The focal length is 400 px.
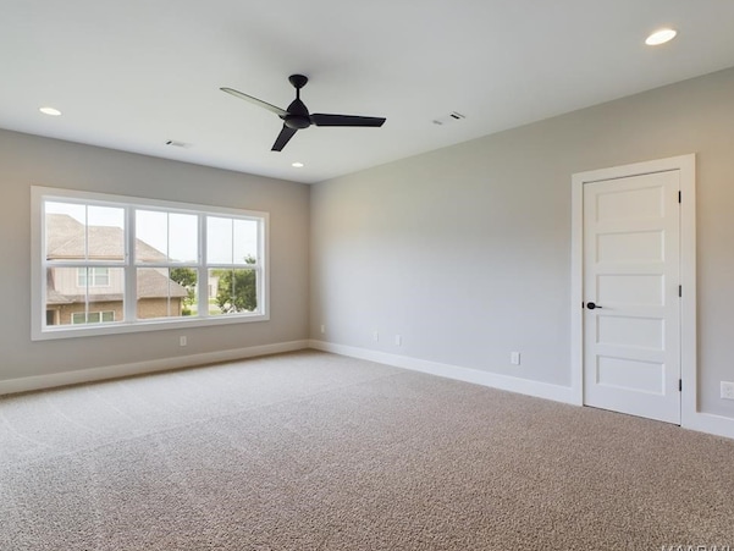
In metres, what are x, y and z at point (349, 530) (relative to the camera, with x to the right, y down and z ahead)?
(-0.08, 1.21, 1.88)

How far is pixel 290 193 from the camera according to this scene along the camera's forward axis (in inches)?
252

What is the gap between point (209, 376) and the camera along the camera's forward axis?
4694 millimetres

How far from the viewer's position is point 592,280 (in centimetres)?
367

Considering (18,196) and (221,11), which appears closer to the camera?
(221,11)

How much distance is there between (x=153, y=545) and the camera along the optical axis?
5.79 ft

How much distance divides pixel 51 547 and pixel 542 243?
4.17m

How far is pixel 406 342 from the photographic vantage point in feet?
17.2

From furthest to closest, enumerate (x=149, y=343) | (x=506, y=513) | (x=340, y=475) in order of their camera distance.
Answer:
(x=149, y=343)
(x=340, y=475)
(x=506, y=513)

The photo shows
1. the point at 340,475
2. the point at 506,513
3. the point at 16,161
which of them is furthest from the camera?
the point at 16,161

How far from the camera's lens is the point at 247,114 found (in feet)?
12.1

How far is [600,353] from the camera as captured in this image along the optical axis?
11.9ft

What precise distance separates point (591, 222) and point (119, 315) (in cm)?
531

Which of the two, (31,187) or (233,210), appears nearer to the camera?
(31,187)

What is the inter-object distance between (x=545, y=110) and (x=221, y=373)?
456cm

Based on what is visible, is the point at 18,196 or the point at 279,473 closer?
the point at 279,473

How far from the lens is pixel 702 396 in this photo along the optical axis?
3.10m

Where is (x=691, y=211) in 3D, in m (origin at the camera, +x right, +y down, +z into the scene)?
(2.52, -0.49, 3.13)

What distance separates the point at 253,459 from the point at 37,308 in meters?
3.30

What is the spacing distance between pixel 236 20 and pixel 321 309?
4577 mm

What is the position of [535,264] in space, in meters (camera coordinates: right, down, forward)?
(1.70, -0.11, 4.05)

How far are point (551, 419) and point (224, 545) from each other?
2.70m

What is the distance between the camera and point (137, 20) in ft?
7.70
